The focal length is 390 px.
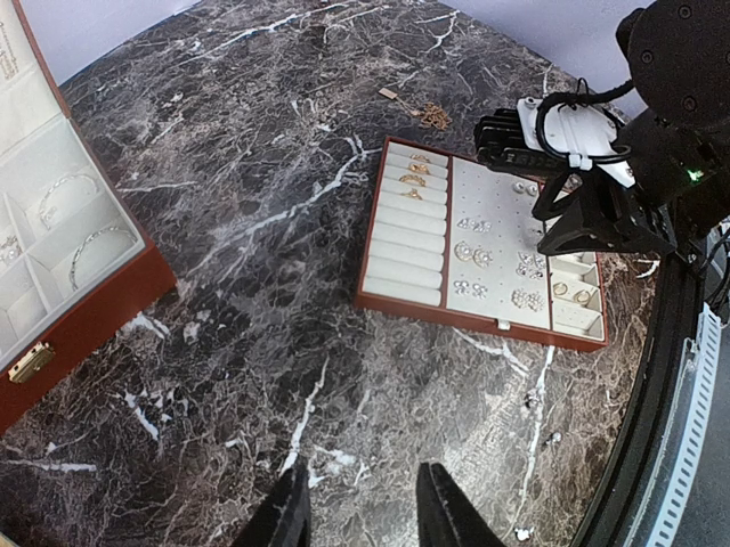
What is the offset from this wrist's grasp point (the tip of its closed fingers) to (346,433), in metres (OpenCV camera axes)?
(-0.009, 0.051, 0.152)

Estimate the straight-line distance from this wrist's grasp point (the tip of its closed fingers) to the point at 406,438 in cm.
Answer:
16.8

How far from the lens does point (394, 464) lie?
0.239m

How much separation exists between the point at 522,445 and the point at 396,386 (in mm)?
108

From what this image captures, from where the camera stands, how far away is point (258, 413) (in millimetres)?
242

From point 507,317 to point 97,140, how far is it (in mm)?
409

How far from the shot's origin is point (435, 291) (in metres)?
0.274

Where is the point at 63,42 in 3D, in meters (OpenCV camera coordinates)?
(-0.368, -0.293, 0.335)

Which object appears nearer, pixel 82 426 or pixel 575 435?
pixel 82 426

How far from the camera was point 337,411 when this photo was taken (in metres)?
0.250

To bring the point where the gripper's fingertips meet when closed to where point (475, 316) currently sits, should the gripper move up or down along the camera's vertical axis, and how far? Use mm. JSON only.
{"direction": "up", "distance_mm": 25}

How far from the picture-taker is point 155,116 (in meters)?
0.340

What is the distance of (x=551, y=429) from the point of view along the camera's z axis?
10.28 inches

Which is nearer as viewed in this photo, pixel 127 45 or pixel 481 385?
pixel 481 385

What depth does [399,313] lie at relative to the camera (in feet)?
0.926

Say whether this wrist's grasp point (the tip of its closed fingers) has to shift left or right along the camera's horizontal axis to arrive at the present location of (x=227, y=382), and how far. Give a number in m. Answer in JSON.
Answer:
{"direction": "left", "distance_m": 0.089}

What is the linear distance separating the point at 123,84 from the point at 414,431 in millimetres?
459

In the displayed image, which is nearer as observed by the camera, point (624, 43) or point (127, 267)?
point (624, 43)

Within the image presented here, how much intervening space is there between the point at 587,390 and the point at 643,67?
25.6 centimetres

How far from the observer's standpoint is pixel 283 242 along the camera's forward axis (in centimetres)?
29.9

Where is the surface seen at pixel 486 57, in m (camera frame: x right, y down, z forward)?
(0.181, -0.301, 0.464)

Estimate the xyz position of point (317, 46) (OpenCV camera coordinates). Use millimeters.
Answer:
(-46, -278, 419)

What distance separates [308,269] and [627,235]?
0.220 metres

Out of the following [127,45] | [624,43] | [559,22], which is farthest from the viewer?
[559,22]

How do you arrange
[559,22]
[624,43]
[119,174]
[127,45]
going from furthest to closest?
[559,22]
[127,45]
[119,174]
[624,43]

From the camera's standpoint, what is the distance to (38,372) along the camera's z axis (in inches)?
7.79

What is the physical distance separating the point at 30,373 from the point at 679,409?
0.540 m
